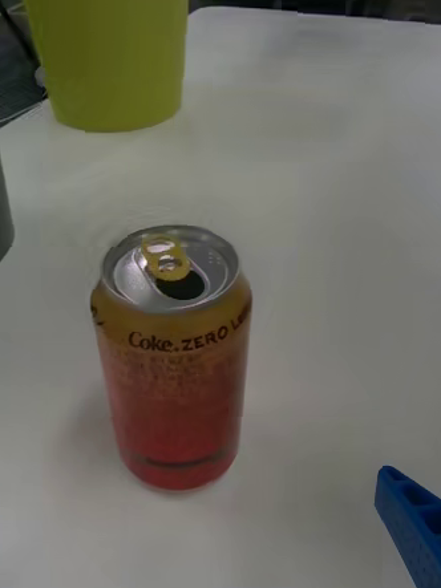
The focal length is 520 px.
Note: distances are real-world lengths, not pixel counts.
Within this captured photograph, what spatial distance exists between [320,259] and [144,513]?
0.247 meters

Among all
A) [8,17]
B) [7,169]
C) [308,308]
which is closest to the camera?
[308,308]

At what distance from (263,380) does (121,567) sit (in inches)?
5.47

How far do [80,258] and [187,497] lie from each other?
0.228 metres

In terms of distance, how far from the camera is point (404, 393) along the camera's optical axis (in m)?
0.319

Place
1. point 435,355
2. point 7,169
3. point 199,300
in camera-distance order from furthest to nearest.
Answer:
point 7,169 → point 435,355 → point 199,300

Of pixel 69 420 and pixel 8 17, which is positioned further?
pixel 8 17

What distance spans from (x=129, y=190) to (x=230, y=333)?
0.336 m

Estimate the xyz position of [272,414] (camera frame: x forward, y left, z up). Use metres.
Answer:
(0.304, -0.031, -0.071)

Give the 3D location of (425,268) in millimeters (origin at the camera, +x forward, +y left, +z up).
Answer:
(416, -158, 19)

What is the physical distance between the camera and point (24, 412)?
301 mm

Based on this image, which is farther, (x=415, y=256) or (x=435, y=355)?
(x=415, y=256)

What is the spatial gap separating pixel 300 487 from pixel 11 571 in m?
0.149

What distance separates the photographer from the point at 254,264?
0.417m

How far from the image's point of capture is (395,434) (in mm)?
296

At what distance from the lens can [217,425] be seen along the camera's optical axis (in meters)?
0.233

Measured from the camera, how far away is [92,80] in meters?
0.564

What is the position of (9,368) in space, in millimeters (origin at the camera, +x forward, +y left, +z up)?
(327, 136, -48)

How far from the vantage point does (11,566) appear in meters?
0.232

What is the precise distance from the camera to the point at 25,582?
0.743 feet

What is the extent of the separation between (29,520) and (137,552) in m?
0.058

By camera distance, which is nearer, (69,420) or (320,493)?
(320,493)

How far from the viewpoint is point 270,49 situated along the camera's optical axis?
2.770 ft
